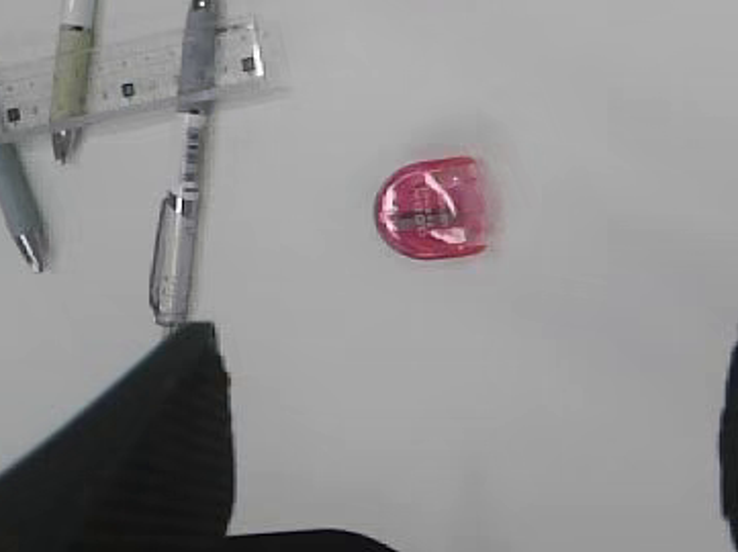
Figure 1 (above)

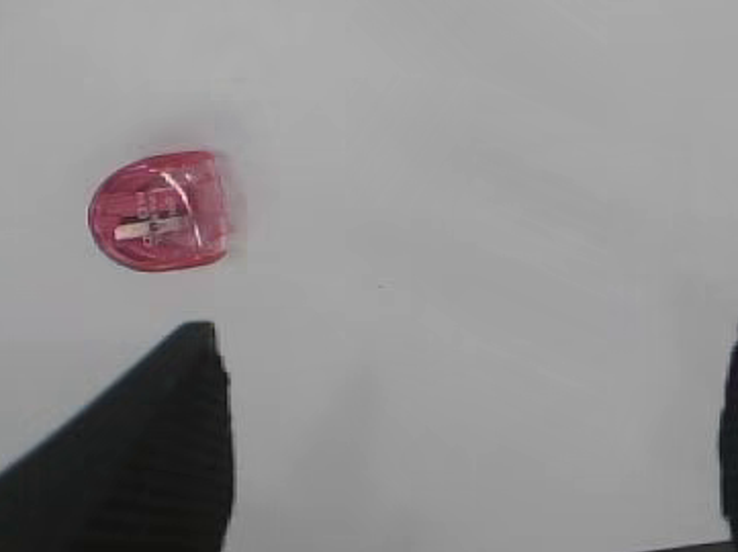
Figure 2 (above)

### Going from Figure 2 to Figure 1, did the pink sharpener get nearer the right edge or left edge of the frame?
Right edge

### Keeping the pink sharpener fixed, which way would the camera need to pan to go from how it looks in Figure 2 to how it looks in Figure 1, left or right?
Left

